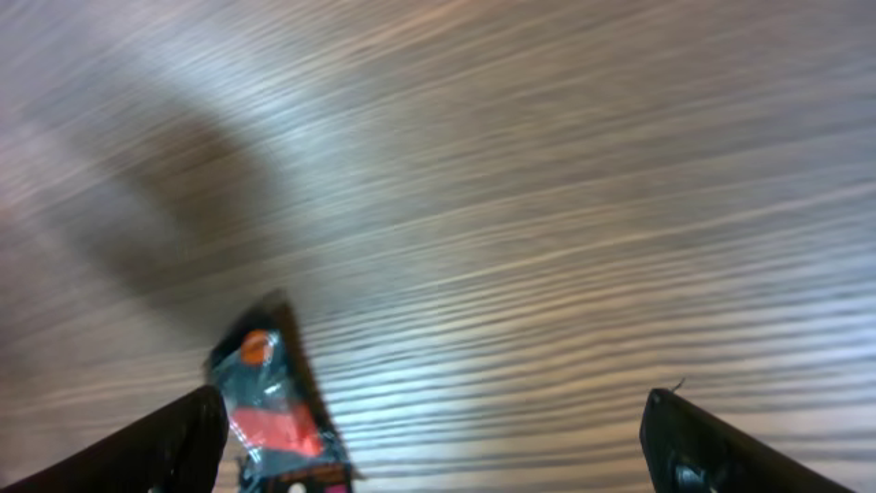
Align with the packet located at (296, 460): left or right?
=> left
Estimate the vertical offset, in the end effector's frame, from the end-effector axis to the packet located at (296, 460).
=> down 18.2 cm
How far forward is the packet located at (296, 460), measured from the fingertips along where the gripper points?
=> 13.6 cm
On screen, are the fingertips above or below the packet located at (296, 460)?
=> above
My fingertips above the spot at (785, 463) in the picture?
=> yes
